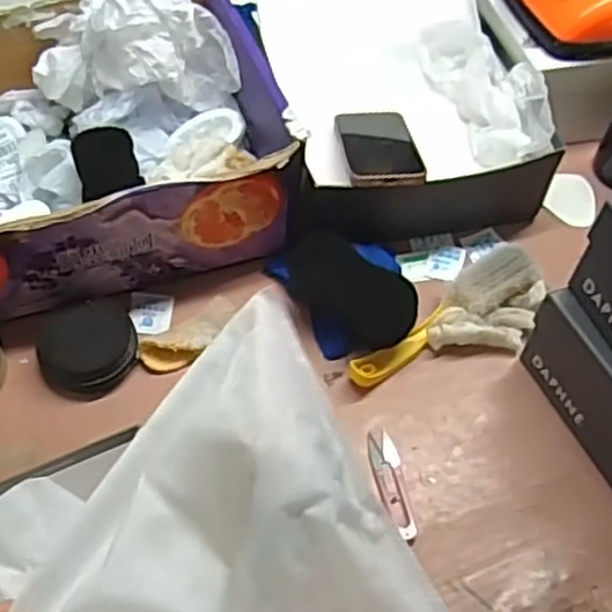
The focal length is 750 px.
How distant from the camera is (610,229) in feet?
1.988

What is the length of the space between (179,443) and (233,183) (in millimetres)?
393

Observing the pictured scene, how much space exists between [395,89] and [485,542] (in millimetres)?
494

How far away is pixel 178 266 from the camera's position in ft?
2.477

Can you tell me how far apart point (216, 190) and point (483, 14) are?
1.327 feet

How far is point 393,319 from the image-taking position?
724 mm

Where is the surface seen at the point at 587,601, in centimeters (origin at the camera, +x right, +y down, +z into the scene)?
(21.5, 22.9, 59.9)

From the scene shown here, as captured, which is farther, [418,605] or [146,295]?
[146,295]

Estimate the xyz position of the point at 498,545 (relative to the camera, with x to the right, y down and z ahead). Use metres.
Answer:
(0.155, 0.198, 0.629)

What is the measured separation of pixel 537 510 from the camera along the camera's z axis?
65.7 cm

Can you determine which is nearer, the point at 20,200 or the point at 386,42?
the point at 20,200

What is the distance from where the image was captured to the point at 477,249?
0.834 meters

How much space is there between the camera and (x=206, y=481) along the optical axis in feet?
1.104

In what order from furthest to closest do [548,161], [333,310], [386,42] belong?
[386,42] → [548,161] → [333,310]

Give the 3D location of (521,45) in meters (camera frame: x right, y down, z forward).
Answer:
(0.226, -0.276, 0.859)

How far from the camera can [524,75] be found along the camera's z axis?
2.706ft

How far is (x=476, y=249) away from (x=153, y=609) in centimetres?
60.8

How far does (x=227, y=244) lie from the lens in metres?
0.759

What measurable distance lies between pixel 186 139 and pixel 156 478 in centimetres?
54.3

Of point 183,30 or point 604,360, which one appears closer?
point 604,360

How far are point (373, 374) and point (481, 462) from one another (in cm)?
12.2

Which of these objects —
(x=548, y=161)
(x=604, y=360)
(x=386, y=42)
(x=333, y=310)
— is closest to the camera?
(x=604, y=360)

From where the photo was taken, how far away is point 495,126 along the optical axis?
2.673 ft
